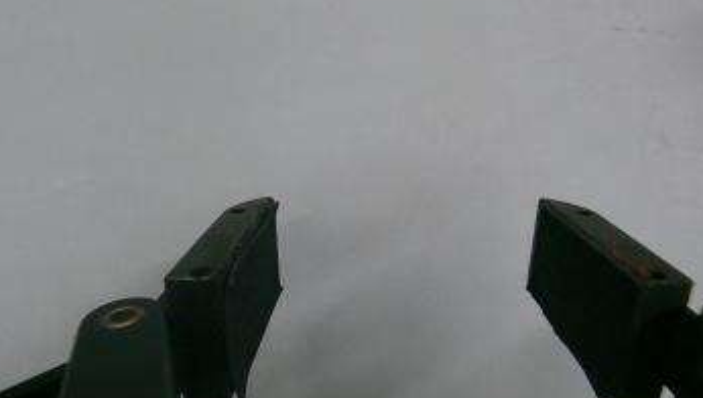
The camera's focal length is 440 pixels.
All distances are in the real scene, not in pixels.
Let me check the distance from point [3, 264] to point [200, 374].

roughly 9.1 centimeters

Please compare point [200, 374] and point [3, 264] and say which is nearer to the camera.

point [200, 374]

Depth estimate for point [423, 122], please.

roughly 17.0 centimeters

